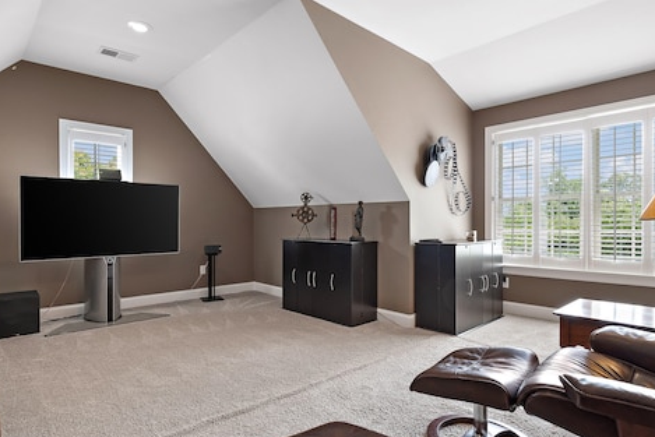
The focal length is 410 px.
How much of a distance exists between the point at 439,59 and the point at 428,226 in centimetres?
174

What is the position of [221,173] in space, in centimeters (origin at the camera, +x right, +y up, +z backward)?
(-153, 64, -573)

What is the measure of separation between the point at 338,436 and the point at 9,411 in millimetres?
2089

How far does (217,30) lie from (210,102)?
3.92ft

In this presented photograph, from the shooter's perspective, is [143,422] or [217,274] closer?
[143,422]

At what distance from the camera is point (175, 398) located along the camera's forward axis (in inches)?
95.7

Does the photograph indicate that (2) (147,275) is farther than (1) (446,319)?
Yes

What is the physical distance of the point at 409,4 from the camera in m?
3.25

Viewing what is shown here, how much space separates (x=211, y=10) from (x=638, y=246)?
436cm

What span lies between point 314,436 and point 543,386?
86cm

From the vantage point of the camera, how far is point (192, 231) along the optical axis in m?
5.37

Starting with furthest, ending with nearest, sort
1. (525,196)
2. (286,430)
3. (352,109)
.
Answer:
(525,196) → (352,109) → (286,430)

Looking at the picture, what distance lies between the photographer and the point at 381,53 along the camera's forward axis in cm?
384

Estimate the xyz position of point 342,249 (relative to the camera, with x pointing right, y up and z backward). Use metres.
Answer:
(0.14, -0.32, -4.18)

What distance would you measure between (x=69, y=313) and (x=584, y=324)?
15.6 feet

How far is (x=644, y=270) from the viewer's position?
12.9ft

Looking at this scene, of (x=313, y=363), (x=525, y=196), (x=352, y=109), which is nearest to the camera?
(x=313, y=363)

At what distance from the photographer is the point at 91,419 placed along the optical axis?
2.13 m

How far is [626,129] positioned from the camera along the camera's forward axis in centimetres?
408

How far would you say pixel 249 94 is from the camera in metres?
4.25

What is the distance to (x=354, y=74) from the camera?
11.8 feet

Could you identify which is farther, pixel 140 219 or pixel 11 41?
pixel 140 219

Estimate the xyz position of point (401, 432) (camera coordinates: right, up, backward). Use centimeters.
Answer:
(38, -112, -211)
